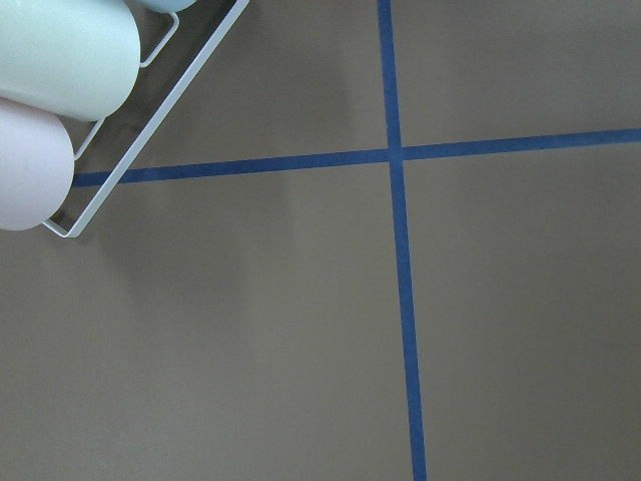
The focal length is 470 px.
Q1. Along the viewing direction, how far away is the spot at (308, 192)? Use inches.
A1. 13.3 inches

Q2. What's farther from the viewpoint: the spot at (48, 48) or the spot at (497, 328)?
A2. the spot at (497, 328)

Q3. Give the depth of the spot at (503, 259) relative to the camera. Use inches.
A3. 13.2 inches

Q4. how far is it the spot at (308, 192) to the spot at (422, 131)
Use inches.
A4. 3.7 inches

Q5. Does the spot at (422, 131) lie beyond 30 inches of the camera?
A5. nope

